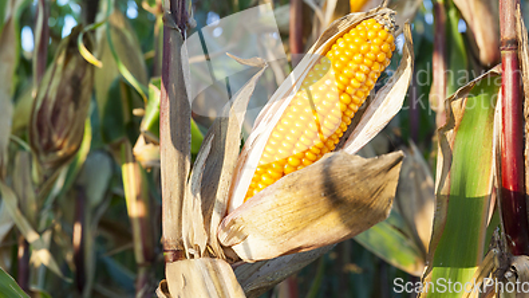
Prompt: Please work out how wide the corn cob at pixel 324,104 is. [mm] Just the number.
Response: 46

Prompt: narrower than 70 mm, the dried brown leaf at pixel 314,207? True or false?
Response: True

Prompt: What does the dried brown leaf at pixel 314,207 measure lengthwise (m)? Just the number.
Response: 0.128

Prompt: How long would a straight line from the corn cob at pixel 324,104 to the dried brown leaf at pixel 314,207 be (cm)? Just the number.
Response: 8.8

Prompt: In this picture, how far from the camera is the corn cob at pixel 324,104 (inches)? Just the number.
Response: 19.3

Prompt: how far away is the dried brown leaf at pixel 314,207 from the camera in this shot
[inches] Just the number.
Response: 17.0

